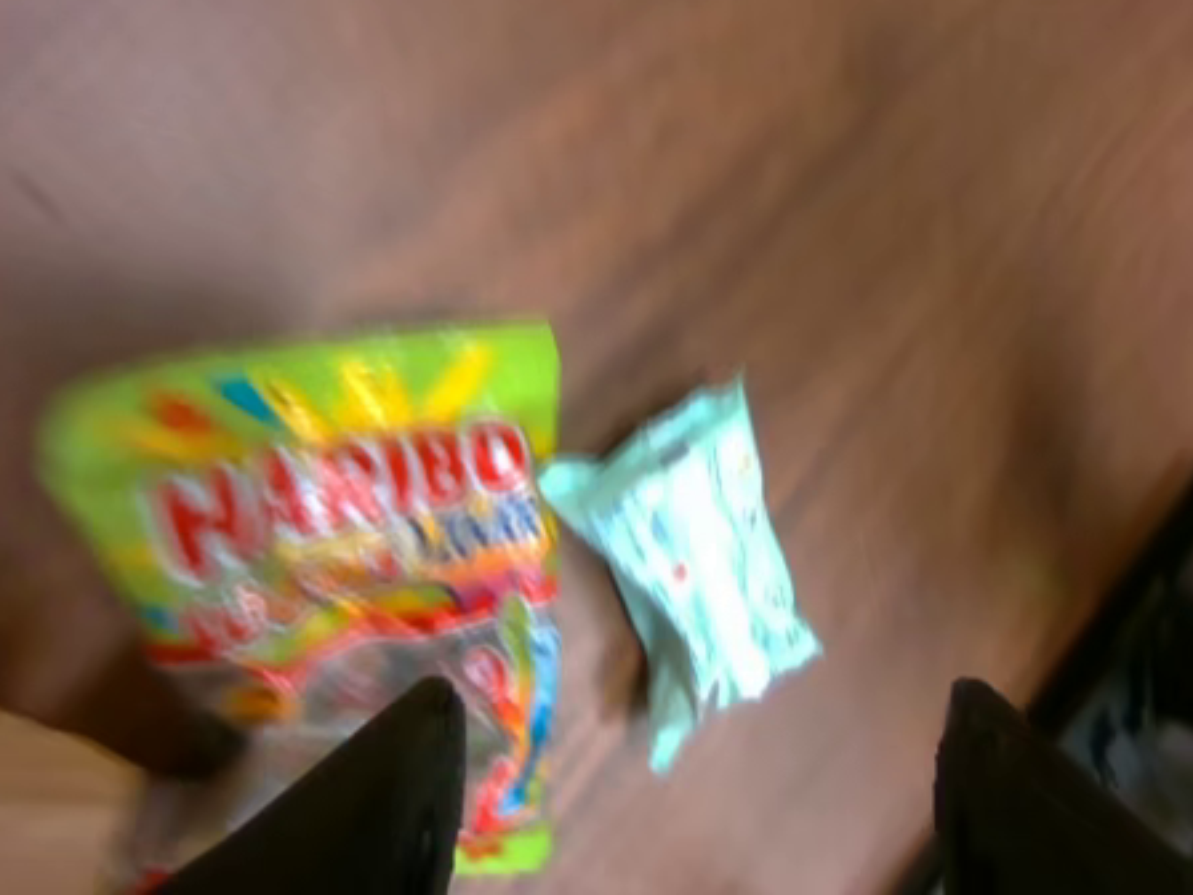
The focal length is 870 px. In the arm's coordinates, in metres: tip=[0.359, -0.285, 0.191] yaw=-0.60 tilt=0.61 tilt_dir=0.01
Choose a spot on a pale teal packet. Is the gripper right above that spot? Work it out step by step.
Pale teal packet: pixel (696, 563)
Spot straight below the gripper: (392, 474)
Gap right in the picture ≈ 0.089 m
Gap up in the picture ≈ -0.035 m
Picture right, in the arm's axes = (cos(yaw), sin(yaw)) = (cos(-0.60), sin(-0.60)) = (0.825, -0.565)
Picture up, in the arm's axes = (-sin(yaw), cos(yaw)) = (0.565, 0.825)
Move = gap right · picture right + gap up · picture up = 0.089 · (0.825, -0.565) + (-0.035) · (0.565, 0.825) = (0.054, -0.079) m
Goal = tip + move = (0.359, -0.285) + (0.054, -0.079) = (0.413, -0.364) m
Length of the move = √(0.054² + (-0.079)²) = 0.096 m
Lined up (within 0.02 m)? 0.096 ≥ 0.02, so no
